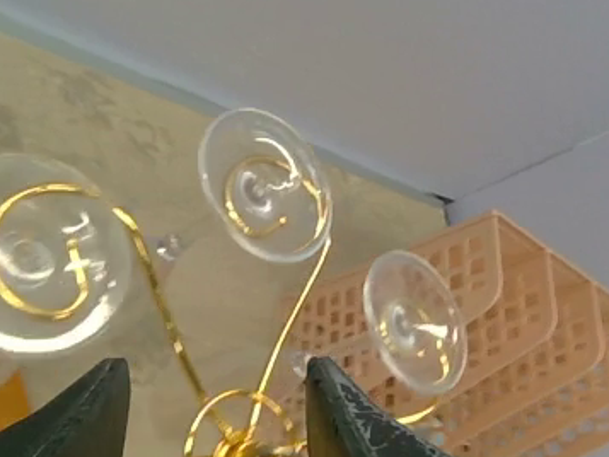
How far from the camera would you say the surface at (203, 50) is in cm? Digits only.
72.0
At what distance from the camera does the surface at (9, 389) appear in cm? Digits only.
48.6
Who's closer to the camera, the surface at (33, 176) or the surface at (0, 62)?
surface at (33, 176)
